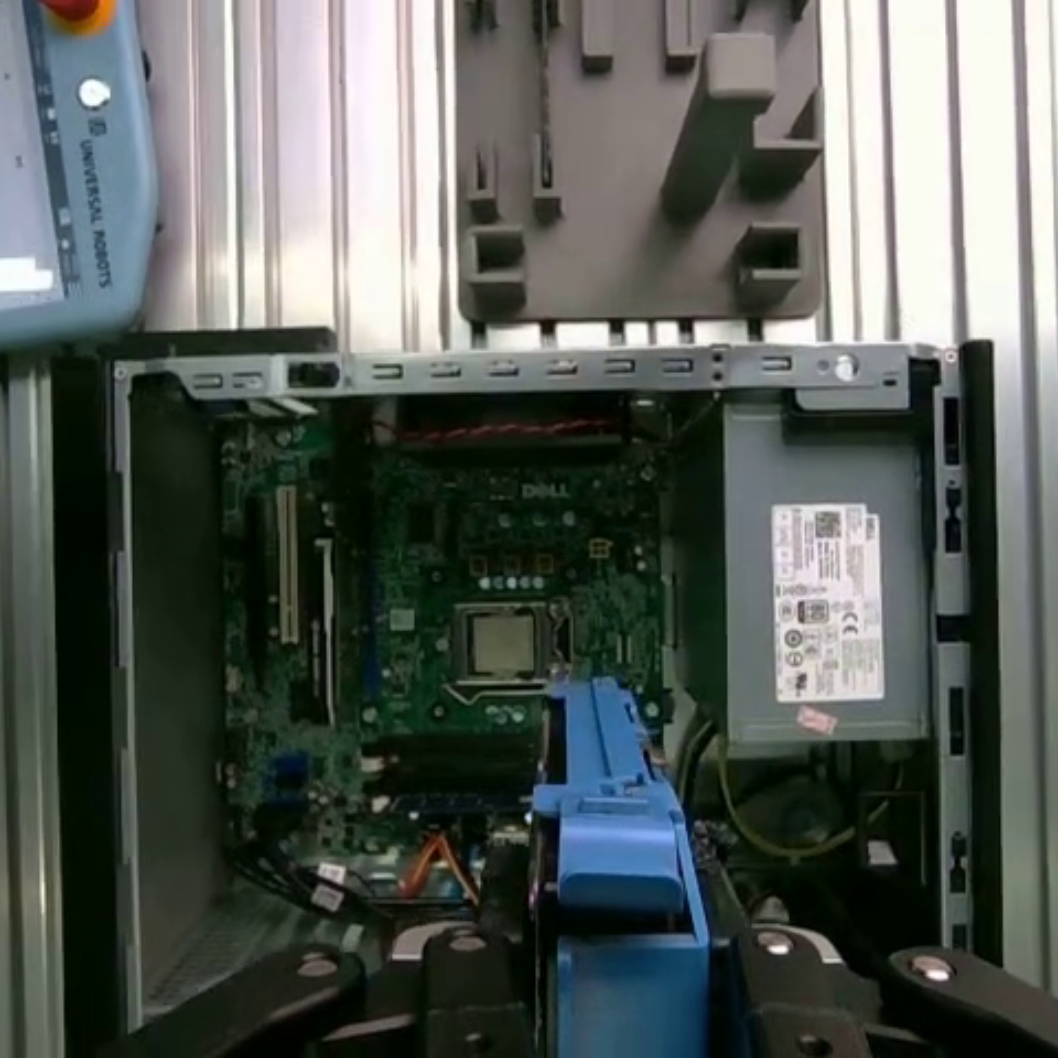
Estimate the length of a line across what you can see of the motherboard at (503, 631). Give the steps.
Actual size ≈ 24.2 cm
Edge pixels: (224, 633), (661, 630)
Size in pixels = √((661 − 224)² + (633 − 630)²) = 437 px
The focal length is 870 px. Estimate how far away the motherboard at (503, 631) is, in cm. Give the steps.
Depth = focal length × actual size / size in pixels = 870 × 24.2 / 437 = 48.2 cm
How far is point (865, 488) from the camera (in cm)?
34.3
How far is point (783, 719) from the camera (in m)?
0.34
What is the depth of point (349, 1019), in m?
0.10
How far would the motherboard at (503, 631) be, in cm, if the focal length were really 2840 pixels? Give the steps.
Depth = focal length × actual size / size in pixels = 2840 × 24.2 / 437 = 157.3 cm
